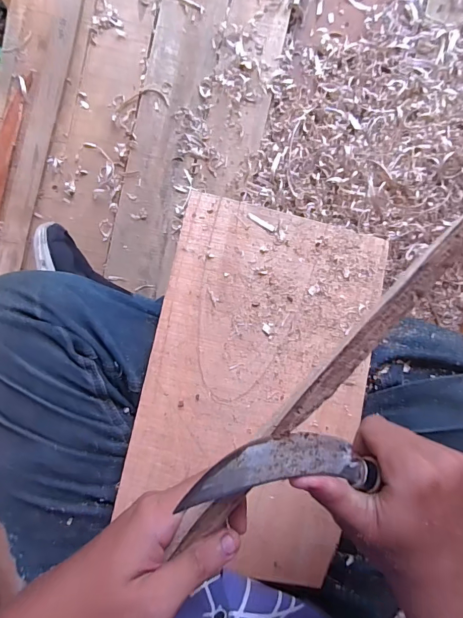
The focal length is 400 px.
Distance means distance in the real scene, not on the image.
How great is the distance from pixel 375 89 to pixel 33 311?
53.0cm

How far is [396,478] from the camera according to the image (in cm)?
22.3

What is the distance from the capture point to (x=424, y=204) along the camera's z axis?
1.820 feet

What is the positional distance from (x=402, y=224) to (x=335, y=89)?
0.695 ft

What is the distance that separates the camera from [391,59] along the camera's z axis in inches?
21.94

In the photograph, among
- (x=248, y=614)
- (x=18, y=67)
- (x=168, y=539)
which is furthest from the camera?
(x=18, y=67)

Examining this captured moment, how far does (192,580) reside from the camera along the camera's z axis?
8.50 inches

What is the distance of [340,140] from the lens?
0.555 m

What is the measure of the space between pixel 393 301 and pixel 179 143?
0.463 metres

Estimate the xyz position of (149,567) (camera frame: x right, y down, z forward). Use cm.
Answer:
(-4.4, 14.0, 21.6)

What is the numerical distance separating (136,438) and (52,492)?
0.300 ft

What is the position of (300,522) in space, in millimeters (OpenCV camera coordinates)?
(62, 191, 358)

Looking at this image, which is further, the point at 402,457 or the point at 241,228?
the point at 241,228

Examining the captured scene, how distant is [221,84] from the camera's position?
0.554 m

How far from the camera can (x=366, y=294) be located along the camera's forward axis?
0.391 metres

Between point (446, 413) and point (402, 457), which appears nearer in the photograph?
point (402, 457)

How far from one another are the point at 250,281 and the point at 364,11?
1.516 ft

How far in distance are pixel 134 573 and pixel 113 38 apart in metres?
0.619

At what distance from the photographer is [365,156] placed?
0.554 metres

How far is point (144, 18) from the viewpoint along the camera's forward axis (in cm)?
54.9

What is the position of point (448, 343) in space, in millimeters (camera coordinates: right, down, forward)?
(211, 34, 388)

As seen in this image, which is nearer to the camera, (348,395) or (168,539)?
(168,539)

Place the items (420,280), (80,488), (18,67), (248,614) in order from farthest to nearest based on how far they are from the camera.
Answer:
(18,67), (80,488), (248,614), (420,280)
